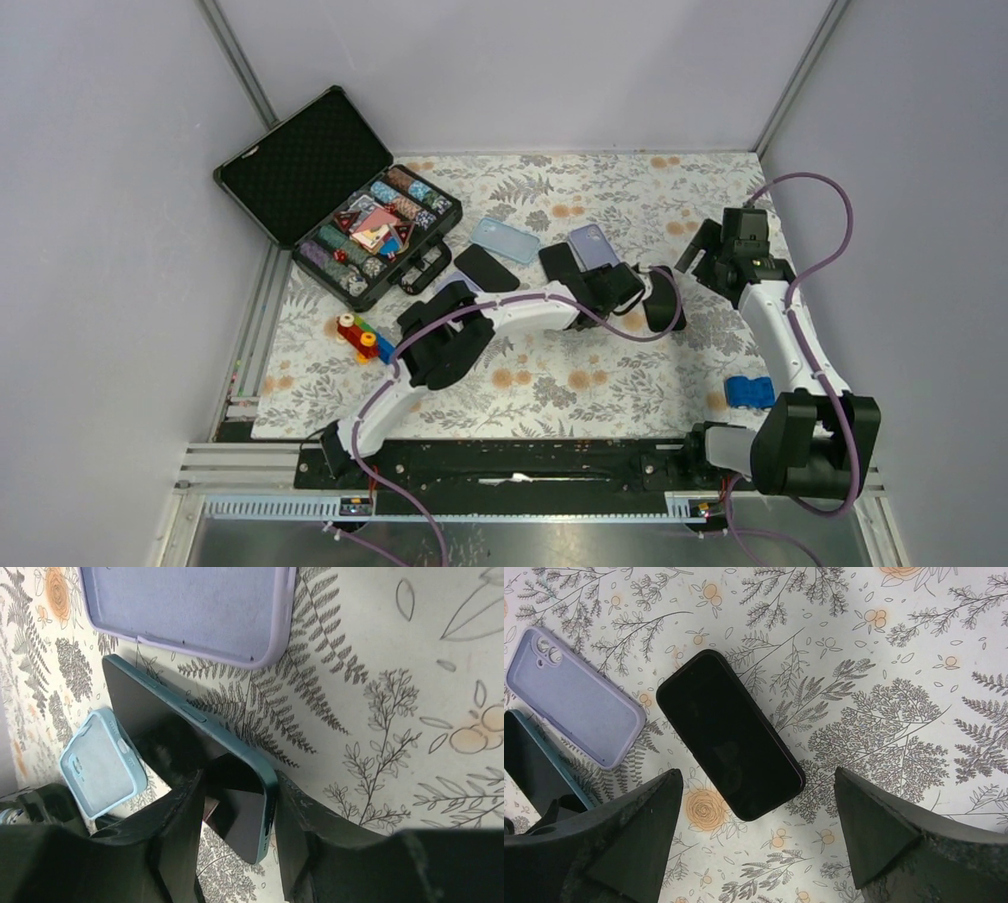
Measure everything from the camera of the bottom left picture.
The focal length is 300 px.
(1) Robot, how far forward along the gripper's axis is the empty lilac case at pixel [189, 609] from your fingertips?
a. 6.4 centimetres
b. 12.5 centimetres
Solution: a
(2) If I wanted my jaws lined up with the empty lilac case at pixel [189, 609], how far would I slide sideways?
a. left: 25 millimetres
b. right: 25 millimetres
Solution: a
